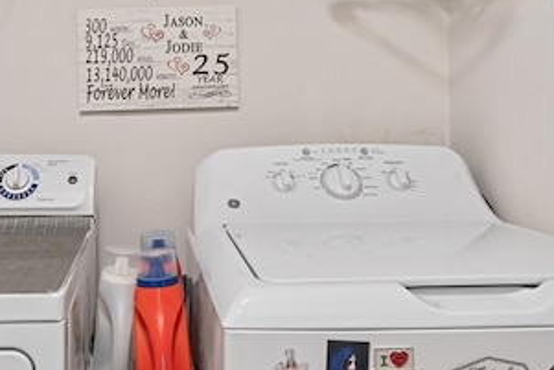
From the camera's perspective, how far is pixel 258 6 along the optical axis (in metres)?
1.69

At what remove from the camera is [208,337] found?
104 cm

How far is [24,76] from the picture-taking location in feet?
5.15

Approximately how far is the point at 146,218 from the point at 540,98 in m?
1.01

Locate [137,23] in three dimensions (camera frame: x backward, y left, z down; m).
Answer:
(-1.60, 0.38, -0.45)

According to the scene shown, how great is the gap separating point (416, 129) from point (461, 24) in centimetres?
31

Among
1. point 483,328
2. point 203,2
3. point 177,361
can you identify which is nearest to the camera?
point 483,328

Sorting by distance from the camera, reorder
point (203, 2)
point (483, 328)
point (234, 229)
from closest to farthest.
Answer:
point (483, 328) < point (234, 229) < point (203, 2)

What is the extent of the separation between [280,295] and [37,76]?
1065 mm

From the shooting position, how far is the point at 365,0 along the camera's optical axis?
1755mm

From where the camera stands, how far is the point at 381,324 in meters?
0.89

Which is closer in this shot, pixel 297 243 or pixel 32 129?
pixel 297 243

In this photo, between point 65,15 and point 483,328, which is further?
point 65,15

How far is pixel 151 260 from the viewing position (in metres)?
1.15

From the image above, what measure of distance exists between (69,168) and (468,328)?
95cm

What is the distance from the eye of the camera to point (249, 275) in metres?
0.95

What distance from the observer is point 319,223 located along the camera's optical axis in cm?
145

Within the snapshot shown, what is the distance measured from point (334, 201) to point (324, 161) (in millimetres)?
106

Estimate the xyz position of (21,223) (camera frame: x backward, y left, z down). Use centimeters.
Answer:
(-134, 59, 9)

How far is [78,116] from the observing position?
1613 millimetres

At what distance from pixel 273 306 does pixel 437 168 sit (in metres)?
0.86

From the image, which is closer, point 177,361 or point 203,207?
point 177,361

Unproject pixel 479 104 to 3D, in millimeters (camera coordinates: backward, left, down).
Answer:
(-1694, -514, -218)
